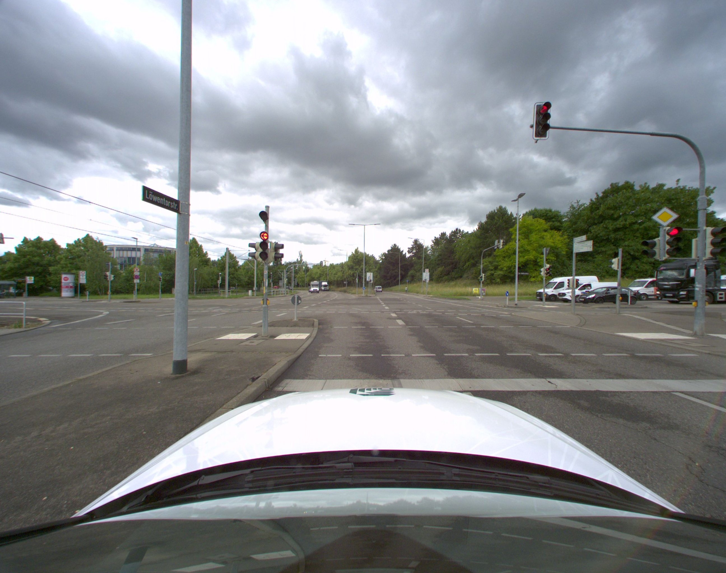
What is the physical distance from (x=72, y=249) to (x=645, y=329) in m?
79.0

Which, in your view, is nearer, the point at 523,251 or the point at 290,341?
the point at 290,341

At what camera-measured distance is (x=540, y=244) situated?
44677mm

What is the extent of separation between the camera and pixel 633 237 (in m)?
41.2

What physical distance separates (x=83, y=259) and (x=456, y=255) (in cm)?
7892

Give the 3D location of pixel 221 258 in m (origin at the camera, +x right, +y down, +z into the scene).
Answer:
(-37.39, -6.56, 69.17)

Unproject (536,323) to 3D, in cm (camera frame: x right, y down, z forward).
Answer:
(672, 152, 1083)

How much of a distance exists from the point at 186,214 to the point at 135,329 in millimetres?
8824

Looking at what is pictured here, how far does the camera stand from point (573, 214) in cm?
5236

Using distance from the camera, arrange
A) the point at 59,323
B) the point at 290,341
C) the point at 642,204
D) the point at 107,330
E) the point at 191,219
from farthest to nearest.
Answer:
1. the point at 642,204
2. the point at 59,323
3. the point at 107,330
4. the point at 290,341
5. the point at 191,219

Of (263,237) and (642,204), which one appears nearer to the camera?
(263,237)

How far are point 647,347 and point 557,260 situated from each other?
46.5m

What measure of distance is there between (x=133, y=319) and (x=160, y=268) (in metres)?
42.2

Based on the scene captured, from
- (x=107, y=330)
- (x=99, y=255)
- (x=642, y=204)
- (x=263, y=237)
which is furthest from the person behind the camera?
(x=99, y=255)

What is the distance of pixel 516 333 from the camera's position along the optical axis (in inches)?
342

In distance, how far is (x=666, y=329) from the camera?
895cm

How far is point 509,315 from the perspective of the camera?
44.5 feet

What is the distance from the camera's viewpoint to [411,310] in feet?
57.1

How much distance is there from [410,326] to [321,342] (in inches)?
158

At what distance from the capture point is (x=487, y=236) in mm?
52986

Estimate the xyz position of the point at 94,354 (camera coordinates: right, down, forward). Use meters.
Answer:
(-6.34, 1.60, 6.30)

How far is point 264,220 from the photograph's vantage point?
7.89 metres
